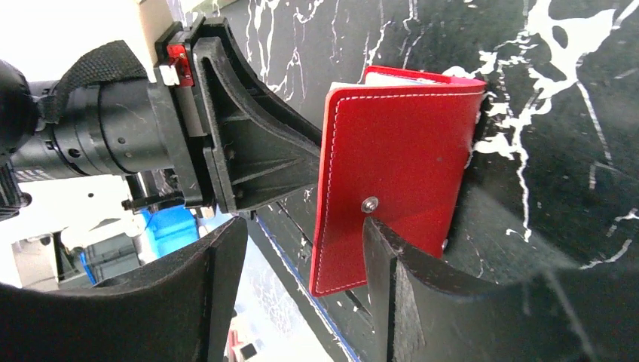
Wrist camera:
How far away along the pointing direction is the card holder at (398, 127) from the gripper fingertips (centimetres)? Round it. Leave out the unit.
2
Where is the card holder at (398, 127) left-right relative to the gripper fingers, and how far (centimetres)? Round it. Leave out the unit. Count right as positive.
4
